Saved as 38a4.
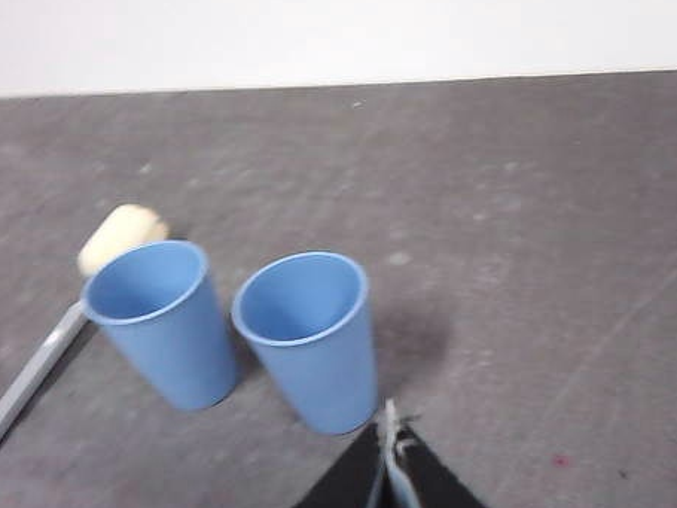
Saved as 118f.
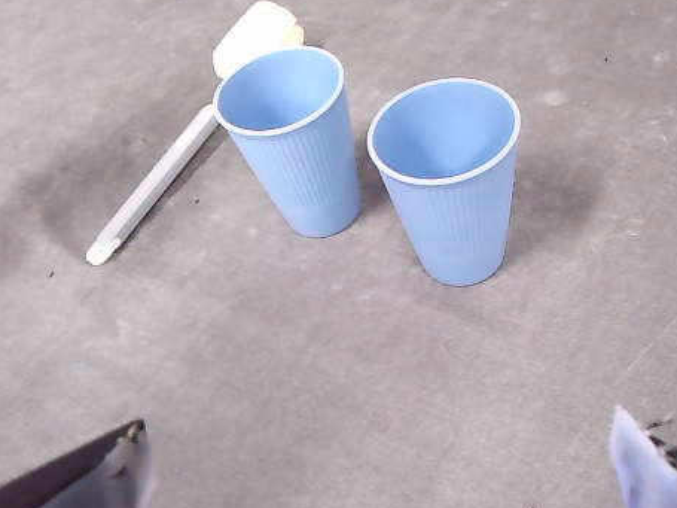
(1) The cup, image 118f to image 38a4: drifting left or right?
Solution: left
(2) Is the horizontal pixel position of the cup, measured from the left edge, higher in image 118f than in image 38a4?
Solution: yes
